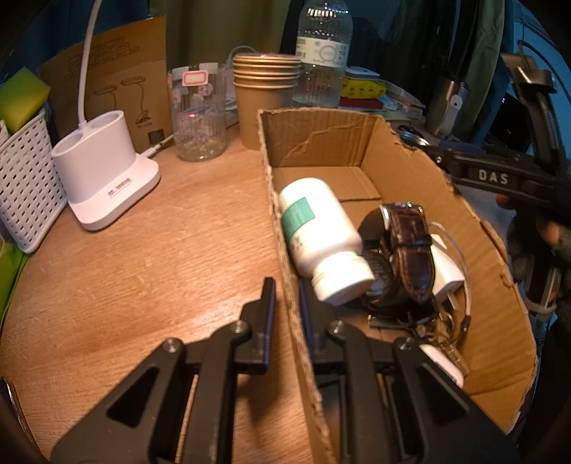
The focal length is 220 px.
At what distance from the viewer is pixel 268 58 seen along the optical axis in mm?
158

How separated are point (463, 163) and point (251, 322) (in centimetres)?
15.5

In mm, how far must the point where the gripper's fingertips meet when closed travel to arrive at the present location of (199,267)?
59

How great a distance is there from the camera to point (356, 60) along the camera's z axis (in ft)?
1.64

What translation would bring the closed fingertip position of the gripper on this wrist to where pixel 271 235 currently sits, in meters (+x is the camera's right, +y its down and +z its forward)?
(-0.009, -0.032, 0.035)

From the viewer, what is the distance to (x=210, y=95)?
0.561ft

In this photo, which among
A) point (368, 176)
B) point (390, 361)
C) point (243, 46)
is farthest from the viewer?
point (243, 46)

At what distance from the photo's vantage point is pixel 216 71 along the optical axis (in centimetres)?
15.8

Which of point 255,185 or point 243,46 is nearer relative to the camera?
point 255,185

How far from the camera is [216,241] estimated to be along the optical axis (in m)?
0.16

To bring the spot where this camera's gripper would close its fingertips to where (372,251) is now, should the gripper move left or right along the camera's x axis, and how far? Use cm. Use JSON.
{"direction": "right", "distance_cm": 5.4}

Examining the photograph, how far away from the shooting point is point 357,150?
0.22m

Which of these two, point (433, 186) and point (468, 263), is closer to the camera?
point (468, 263)

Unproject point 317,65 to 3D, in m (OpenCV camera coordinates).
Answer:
(0.038, -0.183, 0.189)

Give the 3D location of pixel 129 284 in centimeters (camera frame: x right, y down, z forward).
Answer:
(-10.8, 3.8, 12.3)

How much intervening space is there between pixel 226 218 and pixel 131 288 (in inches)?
3.64

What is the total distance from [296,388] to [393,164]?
0.19 m

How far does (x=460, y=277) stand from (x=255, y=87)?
23.4 centimetres

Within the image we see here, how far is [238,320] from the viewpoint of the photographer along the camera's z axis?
0.08 meters

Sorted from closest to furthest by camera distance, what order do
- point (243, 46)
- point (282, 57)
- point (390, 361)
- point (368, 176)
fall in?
point (390, 361) < point (282, 57) < point (368, 176) < point (243, 46)

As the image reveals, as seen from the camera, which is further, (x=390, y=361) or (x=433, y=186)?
(x=433, y=186)

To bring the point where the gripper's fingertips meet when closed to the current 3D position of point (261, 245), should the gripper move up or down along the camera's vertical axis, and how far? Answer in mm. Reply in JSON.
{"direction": "up", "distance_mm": 24}

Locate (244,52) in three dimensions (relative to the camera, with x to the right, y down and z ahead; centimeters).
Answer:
(-6.4, -30.0, 27.2)

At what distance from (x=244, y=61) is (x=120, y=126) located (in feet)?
0.46

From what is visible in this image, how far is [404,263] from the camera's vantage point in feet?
0.29

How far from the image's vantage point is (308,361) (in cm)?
6.2

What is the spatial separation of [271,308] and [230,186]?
0.453 ft
